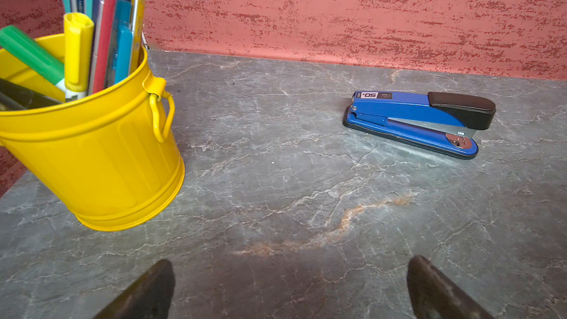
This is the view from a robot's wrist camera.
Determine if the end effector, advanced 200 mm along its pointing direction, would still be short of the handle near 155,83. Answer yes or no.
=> no
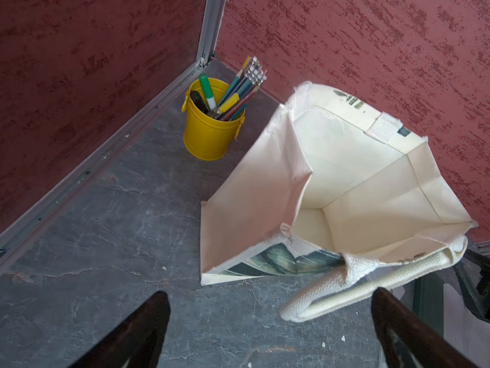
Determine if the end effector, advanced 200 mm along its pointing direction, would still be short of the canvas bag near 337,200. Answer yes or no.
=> yes
